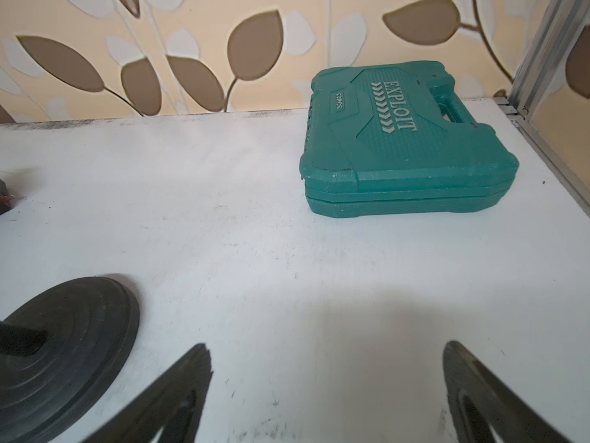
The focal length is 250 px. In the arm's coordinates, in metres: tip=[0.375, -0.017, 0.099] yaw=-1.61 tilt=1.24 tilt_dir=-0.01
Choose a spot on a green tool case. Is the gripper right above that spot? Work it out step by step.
Green tool case: pixel (403, 153)
Spot straight below the gripper: (334, 405)
Offset right in the picture ≈ 0.070 m
Offset up in the picture ≈ 0.169 m
Picture right, in the arm's axes = (cos(yaw), sin(yaw)) = (cos(-1.61), sin(-1.61)) = (-0.039, -0.999)
Picture up, in the arm's axes = (-sin(yaw), cos(yaw)) = (0.999, -0.039)
Move = offset right × picture right + offset up × picture up = 0.070 × (-0.039, -0.999) + 0.169 × (0.999, -0.039) = (0.166, -0.077) m
Goal = tip + move = (0.375, -0.017) + (0.166, -0.077) = (0.541, -0.094) m
Distance to move = √(0.166² + (-0.077)²) = 0.183 m
Lined up (within 0.02 m)? 0.183 ≥ 0.02, so no
